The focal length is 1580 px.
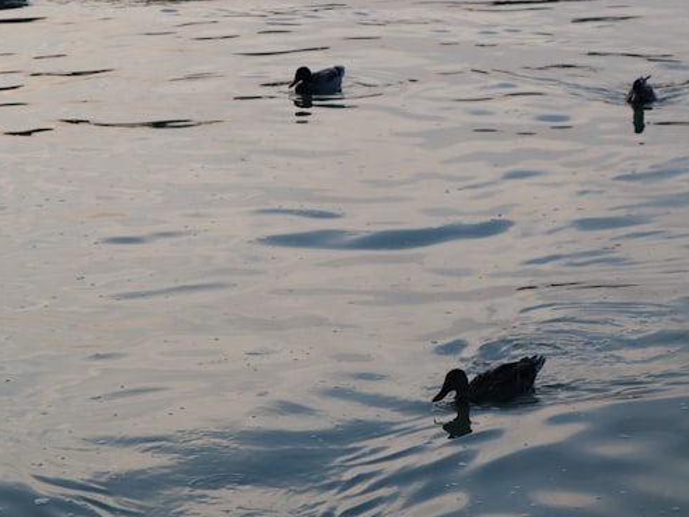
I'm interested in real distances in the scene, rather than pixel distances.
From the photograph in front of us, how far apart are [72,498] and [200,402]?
177 centimetres

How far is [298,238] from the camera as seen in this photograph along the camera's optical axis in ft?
53.1

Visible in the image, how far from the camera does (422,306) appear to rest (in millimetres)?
14307

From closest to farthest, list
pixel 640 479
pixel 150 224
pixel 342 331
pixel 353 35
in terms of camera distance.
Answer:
pixel 640 479
pixel 342 331
pixel 150 224
pixel 353 35

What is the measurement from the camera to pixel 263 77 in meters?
22.7

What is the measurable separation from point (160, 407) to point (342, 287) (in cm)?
293

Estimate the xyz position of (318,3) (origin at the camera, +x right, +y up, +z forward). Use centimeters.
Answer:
(-44, 437, 2730)

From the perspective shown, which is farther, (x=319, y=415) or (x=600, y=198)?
(x=600, y=198)

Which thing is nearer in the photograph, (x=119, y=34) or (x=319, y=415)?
(x=319, y=415)

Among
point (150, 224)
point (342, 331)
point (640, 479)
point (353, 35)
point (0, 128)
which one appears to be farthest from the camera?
point (353, 35)

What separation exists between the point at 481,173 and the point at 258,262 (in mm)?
3737

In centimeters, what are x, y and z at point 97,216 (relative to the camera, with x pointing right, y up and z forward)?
(-260, 44, 1686)

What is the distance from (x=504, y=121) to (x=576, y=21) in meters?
5.63

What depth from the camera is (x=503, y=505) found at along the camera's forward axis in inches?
418

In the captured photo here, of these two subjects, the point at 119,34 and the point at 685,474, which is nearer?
the point at 685,474

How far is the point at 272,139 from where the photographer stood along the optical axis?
19.9 metres

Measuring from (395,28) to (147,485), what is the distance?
15266 millimetres

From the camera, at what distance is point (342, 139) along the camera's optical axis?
779 inches

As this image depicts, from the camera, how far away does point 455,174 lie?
18.2 m

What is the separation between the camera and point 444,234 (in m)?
16.2

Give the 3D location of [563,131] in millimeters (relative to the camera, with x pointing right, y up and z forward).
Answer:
(2738, 1594, 19646)

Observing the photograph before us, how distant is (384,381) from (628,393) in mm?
1945

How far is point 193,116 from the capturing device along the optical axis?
20.7 meters
